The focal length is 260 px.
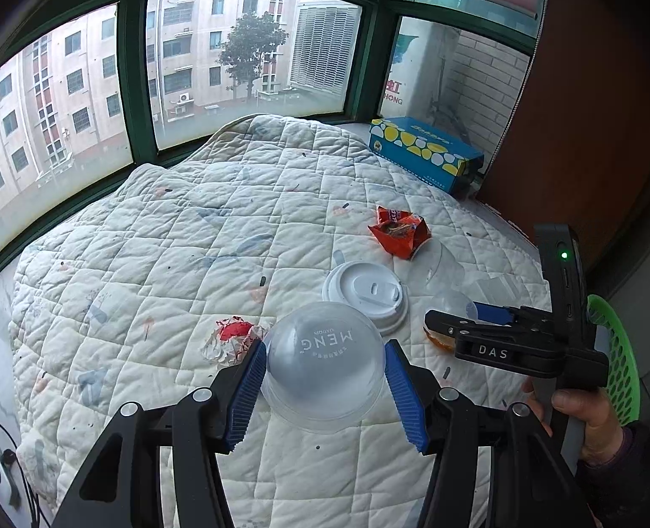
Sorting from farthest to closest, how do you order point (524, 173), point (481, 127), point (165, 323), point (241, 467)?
1. point (481, 127)
2. point (524, 173)
3. point (165, 323)
4. point (241, 467)

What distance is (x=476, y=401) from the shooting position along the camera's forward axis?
20.4 cm

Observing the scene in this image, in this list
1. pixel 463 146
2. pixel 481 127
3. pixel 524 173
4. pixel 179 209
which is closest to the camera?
pixel 179 209

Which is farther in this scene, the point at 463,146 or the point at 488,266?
the point at 463,146

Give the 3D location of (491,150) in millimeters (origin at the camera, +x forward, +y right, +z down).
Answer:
(932, 757, -530)

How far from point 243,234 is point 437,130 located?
0.521 metres

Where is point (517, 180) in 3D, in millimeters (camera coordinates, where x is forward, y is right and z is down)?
(398, 384, -173)

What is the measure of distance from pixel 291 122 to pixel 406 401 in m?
0.586

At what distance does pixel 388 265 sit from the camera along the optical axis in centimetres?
31.6

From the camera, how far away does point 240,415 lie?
0.074 m

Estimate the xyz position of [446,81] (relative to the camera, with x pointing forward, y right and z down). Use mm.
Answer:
(799, 500, -768)

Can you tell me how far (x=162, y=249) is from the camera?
29.0 centimetres

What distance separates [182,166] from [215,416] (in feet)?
1.611

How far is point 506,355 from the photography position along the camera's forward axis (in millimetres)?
137

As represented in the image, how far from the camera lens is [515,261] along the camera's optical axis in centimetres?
36.0

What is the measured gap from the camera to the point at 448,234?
37.7 cm

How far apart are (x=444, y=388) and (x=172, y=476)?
8.53 inches

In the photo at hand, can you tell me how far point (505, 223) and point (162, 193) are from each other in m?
0.653

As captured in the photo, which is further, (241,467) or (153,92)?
(153,92)

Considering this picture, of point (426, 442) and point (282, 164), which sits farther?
point (282, 164)

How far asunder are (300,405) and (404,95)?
105.6cm

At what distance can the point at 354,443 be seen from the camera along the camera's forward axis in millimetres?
176

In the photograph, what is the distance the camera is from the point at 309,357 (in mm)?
129
